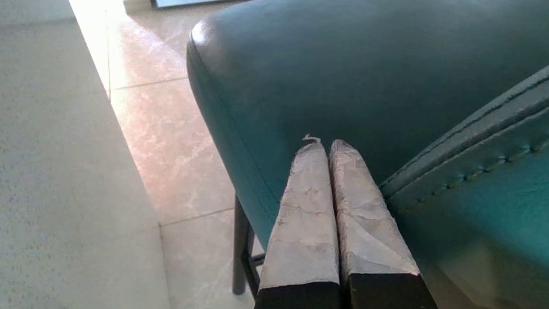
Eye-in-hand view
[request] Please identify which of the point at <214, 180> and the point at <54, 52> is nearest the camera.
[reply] the point at <54, 52>
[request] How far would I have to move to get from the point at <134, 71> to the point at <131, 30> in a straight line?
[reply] 12.3 inches
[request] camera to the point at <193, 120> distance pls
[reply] 47.8 inches
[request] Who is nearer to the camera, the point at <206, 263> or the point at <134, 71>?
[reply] the point at <206, 263>
